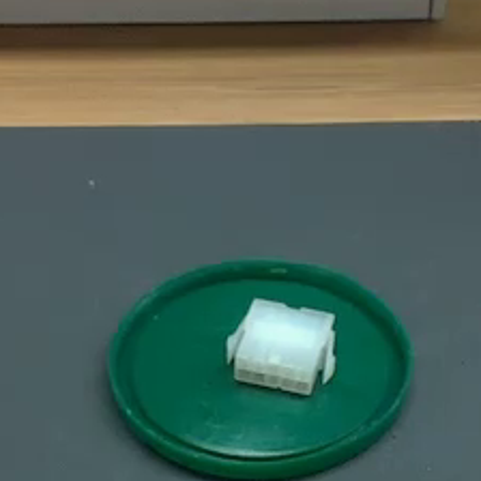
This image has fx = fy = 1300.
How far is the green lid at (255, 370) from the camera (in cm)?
37.6
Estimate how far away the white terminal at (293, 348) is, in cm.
38.0
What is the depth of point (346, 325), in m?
0.395
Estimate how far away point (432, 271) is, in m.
0.418
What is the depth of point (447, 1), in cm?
54.4
